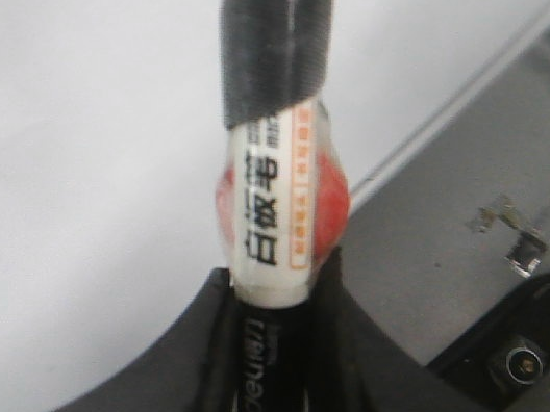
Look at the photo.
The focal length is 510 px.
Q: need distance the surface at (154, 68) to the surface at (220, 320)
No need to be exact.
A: roughly 201 millimetres
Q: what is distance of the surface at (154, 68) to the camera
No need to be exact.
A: roughly 267 millimetres
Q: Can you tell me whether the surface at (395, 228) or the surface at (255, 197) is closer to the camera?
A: the surface at (255, 197)
